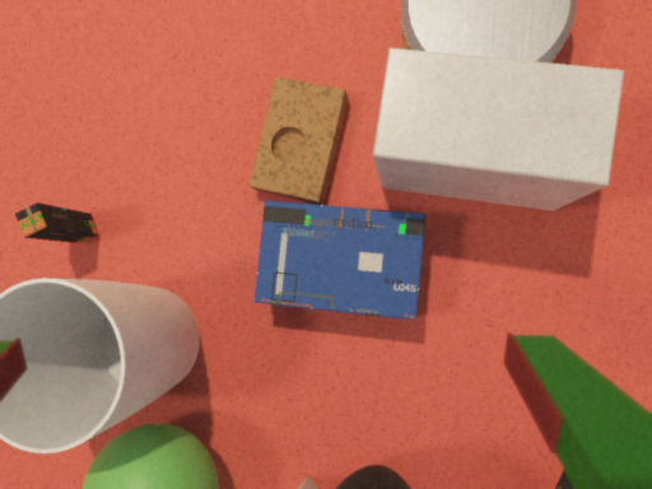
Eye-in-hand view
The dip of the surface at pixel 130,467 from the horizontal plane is 37 deg.
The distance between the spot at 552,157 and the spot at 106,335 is 10.1 inches.
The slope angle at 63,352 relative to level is 86 deg.
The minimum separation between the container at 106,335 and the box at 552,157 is 4.9 inches.
